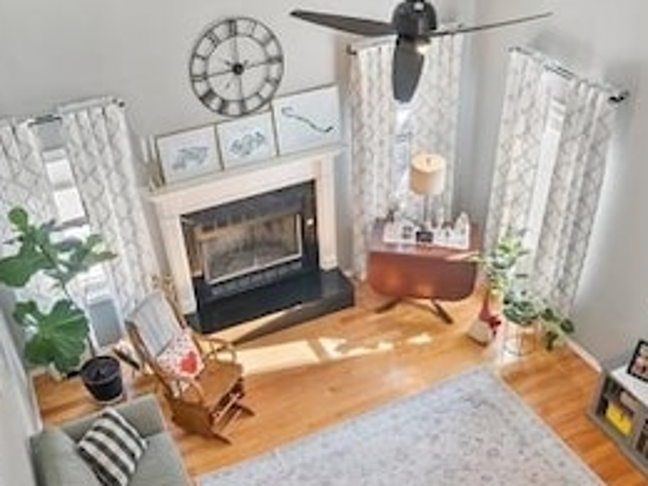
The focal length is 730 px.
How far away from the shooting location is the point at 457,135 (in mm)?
6812

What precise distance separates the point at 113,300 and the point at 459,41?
3571 millimetres

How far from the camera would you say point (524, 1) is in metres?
5.69

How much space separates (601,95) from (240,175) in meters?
2.73

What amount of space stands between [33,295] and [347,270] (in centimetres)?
282

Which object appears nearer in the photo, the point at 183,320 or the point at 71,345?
the point at 71,345

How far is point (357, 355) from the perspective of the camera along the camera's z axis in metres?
6.09

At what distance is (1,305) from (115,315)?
886 mm

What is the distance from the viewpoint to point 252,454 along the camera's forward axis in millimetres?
5251

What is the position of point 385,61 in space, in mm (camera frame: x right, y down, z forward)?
(480, -1412, 5914)

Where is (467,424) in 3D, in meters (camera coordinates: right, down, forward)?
(1.07, 1.37, 5.37)

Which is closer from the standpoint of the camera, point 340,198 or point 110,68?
point 110,68

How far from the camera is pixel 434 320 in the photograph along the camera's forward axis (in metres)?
6.43

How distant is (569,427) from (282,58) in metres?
3.53

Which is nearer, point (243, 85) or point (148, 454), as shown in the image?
point (148, 454)

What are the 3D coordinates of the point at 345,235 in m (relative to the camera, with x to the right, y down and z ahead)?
(0.20, -0.05, 6.82)

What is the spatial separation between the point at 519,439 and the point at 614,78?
2.59 m

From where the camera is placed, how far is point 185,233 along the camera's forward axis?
6.08 m

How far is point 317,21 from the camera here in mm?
3714

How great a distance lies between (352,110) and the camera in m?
6.07

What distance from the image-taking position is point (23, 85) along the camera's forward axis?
16.5ft
